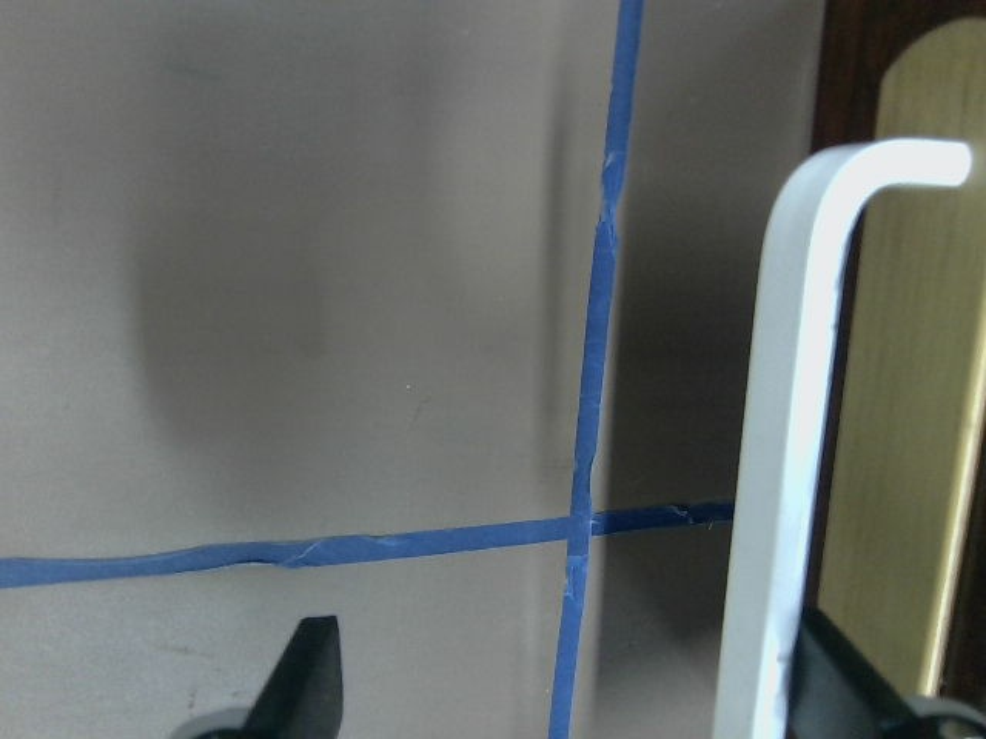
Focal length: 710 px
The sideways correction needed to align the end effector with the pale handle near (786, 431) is 2 in to the right.
